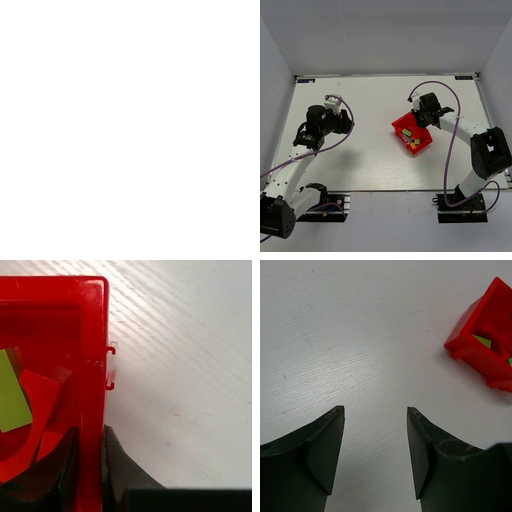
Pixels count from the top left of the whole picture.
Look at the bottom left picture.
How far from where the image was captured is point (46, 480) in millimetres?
79

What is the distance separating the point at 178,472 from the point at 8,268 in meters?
0.19

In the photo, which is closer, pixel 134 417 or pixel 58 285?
pixel 58 285

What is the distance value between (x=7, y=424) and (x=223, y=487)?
17.4cm

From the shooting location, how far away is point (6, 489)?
0.228ft

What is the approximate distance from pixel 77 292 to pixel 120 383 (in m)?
0.11

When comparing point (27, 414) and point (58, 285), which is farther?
point (27, 414)

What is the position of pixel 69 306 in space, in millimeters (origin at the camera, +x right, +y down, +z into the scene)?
(-22, -31, 114)

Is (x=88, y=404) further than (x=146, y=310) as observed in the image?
No

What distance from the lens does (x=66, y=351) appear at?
7.10 inches

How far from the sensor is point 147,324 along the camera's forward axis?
8.00 inches

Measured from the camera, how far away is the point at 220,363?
0.22m

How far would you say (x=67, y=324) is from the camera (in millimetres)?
174

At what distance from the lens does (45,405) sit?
0.17m

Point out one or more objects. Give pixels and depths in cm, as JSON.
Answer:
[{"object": "red arch-shaped wooden block", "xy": [24, 458], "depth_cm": 17.2}, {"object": "lime-green wooden bar", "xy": [1, 390], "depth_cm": 16.7}]

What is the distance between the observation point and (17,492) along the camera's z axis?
0.219ft

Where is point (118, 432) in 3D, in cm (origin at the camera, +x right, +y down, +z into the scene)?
(-0.6, 3.4, 21.4)

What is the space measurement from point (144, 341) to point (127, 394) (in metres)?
0.04
